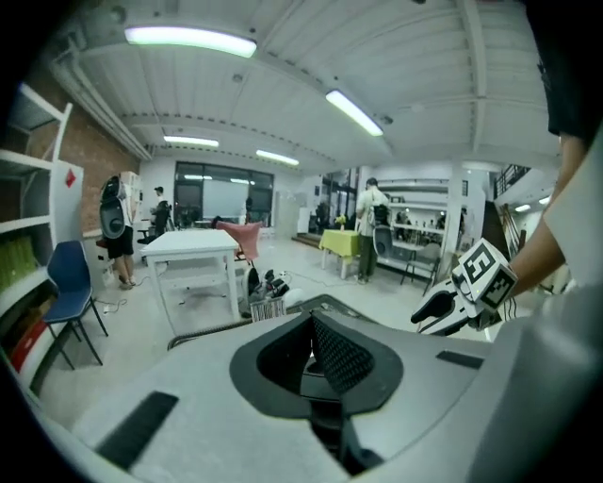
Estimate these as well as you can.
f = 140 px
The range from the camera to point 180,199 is 3.44 m.
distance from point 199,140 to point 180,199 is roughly 2.20 m
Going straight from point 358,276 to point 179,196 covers 5.29 m.
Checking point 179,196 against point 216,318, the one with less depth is point 216,318.
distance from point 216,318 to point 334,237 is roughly 1.99 m
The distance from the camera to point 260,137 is 2.77 m.
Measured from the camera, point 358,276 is 2.27 m away.
